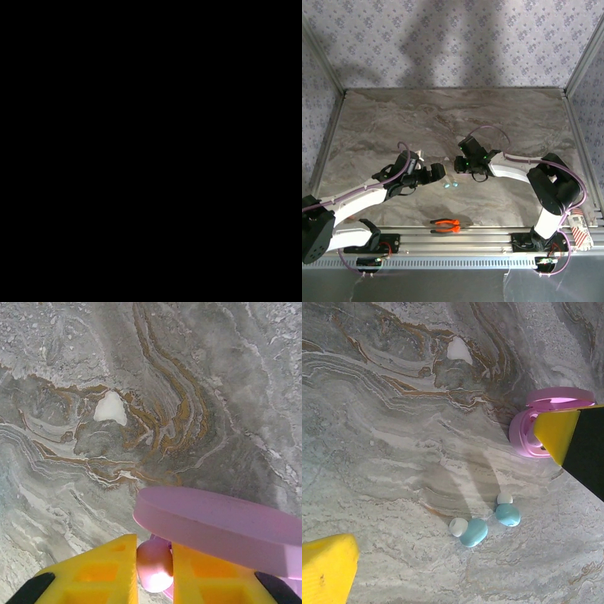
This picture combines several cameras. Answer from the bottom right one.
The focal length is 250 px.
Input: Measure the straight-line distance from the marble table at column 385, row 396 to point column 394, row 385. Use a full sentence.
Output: In the real scene, the marble table at column 385, row 396 and point column 394, row 385 are separated by 0.9cm, point to point.
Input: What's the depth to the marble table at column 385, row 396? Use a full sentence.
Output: Along the camera's viewing axis, the marble table at column 385, row 396 is 14.8cm out.
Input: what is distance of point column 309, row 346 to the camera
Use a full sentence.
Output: The distance from the camera to point column 309, row 346 is 12.8cm.
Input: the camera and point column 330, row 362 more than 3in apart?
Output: yes
